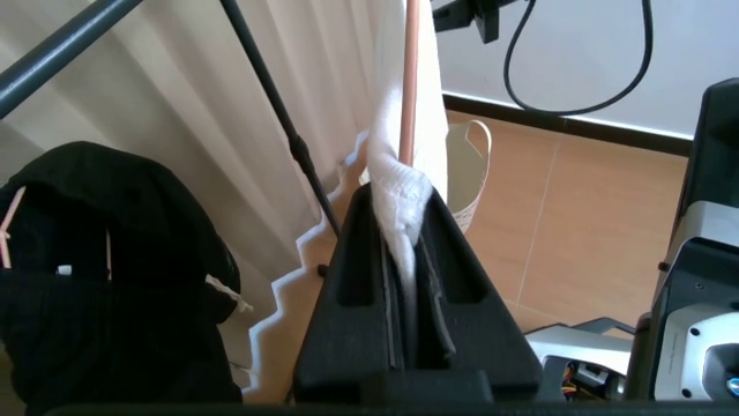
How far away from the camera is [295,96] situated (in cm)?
103.4

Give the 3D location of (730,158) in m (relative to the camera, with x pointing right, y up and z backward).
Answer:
(0.422, 0.056, -0.429)

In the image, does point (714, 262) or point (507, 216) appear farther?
point (507, 216)

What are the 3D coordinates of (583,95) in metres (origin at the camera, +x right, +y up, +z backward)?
(0.836, 0.430, -1.423)

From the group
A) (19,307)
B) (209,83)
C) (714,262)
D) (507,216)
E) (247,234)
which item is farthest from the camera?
(507,216)

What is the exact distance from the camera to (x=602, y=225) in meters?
1.377

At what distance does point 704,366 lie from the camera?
341mm

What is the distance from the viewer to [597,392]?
0.976m

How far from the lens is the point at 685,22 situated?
1.074 meters

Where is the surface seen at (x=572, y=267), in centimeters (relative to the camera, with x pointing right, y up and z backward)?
(73.3, -21.4, -132.0)

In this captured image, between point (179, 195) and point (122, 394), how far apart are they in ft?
1.220

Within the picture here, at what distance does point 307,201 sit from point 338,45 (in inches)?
20.70

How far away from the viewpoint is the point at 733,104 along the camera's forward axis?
0.460m

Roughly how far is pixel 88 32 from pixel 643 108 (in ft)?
5.364

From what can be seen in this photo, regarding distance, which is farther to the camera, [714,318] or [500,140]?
[500,140]

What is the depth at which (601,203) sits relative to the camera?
4.671ft

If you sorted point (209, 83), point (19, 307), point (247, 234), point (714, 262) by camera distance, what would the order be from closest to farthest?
1. point (19, 307)
2. point (714, 262)
3. point (209, 83)
4. point (247, 234)

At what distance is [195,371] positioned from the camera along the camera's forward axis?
0.435m

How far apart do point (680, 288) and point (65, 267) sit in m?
0.651

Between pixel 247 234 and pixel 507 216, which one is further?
pixel 507 216

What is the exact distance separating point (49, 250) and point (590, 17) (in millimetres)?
1472

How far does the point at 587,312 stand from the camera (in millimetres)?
1229

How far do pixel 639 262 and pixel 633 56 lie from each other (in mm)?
697
